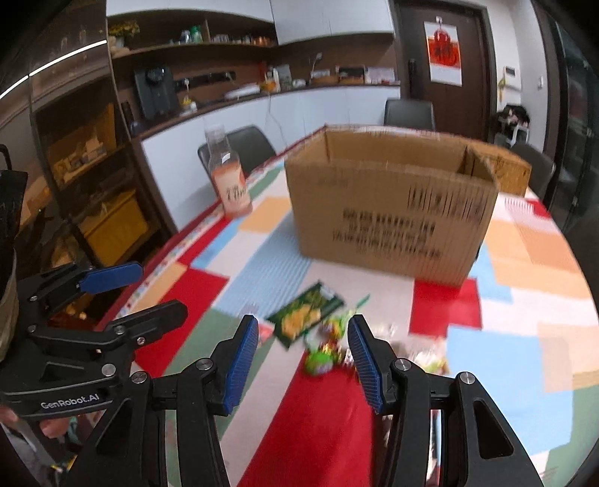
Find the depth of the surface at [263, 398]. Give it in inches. Approximately 7.8 inches
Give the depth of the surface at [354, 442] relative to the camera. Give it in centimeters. Approximately 15.3 centimeters
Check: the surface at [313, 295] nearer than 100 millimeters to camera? No
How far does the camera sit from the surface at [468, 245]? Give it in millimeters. Approximately 204 millimeters
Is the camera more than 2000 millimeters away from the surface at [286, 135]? No
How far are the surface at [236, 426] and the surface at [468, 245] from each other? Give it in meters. Approximately 0.304 meters
